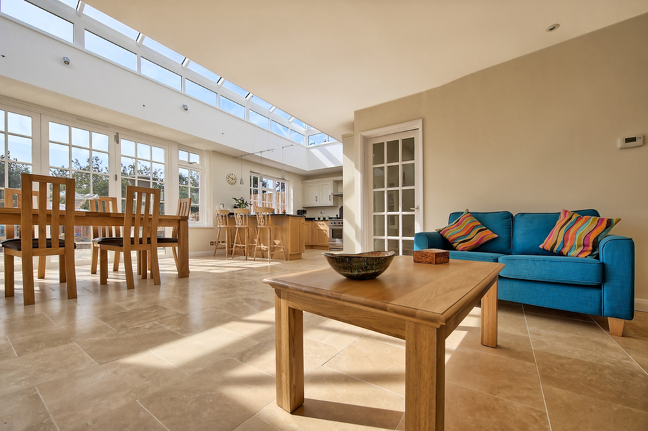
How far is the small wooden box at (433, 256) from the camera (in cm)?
139.1
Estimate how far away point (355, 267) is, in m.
0.948
